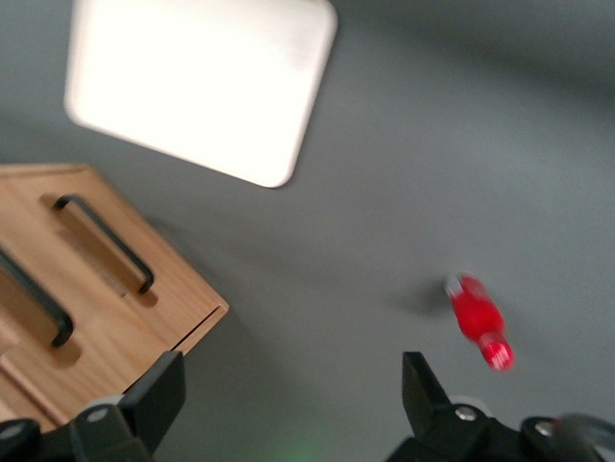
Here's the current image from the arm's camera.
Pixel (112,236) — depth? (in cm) 49.0 cm
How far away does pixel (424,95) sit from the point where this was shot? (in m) 0.504 m
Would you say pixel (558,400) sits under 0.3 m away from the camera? No
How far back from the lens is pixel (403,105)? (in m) 0.511 m
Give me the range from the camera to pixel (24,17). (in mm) 579 mm
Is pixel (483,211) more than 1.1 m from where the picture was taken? No
